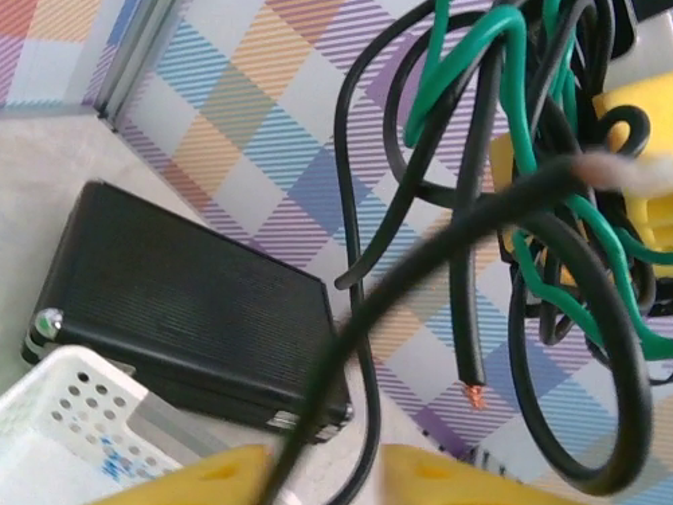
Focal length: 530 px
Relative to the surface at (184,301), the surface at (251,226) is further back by 0.30 metres.
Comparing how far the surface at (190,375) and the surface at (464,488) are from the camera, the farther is the surface at (190,375).
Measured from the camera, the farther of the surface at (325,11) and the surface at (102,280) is the surface at (325,11).
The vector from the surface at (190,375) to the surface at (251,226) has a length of 0.37 metres.
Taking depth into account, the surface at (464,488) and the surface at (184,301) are 0.43 metres apart.
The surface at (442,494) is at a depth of 0.07 metres.
